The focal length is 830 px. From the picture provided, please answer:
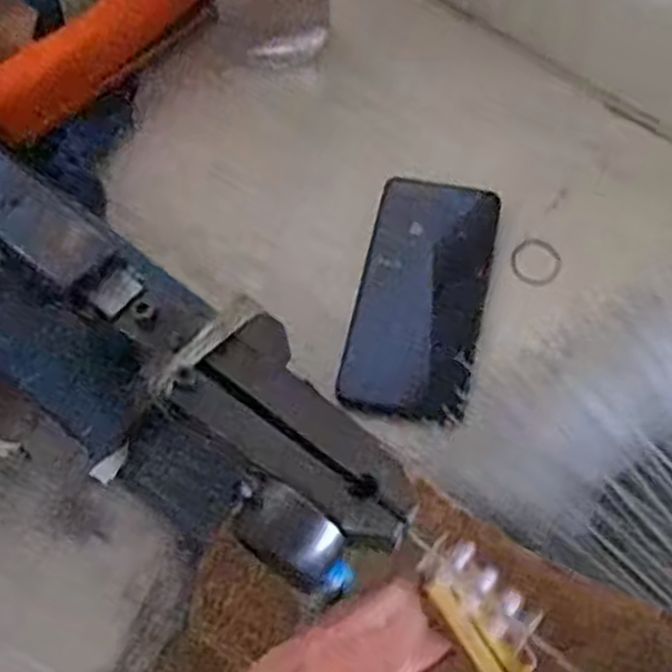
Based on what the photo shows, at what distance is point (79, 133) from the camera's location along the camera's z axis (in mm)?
568

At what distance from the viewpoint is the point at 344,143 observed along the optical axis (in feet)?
1.90

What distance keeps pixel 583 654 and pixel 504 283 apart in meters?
0.23

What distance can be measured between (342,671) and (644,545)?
0.623 ft

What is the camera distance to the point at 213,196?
57.0 cm

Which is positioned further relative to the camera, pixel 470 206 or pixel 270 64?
pixel 270 64

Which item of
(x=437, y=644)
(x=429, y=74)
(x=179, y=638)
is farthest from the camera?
(x=429, y=74)

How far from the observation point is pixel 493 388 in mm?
479

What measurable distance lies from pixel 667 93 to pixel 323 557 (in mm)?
405

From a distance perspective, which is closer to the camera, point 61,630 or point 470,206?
point 61,630

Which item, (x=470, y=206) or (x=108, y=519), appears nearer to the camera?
(x=108, y=519)

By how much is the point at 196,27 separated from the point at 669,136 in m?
0.34

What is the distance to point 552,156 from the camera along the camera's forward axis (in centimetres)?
56.0

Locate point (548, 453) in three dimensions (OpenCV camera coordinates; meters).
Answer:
(0.105, 0.058, 0.401)

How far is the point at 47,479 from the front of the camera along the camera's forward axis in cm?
47.7

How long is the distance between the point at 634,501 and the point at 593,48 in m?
0.33

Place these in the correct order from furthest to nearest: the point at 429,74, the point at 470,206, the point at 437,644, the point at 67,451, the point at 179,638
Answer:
the point at 429,74
the point at 470,206
the point at 67,451
the point at 179,638
the point at 437,644

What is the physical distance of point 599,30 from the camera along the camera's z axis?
54.7 centimetres

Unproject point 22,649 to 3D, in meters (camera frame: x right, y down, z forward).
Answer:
(-0.165, 0.166, 0.443)

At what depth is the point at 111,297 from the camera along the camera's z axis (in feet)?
1.15

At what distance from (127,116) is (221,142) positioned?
2.58 inches

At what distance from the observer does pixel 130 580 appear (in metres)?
0.45

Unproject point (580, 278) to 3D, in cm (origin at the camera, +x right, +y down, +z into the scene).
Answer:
(15.5, -3.6, 51.5)
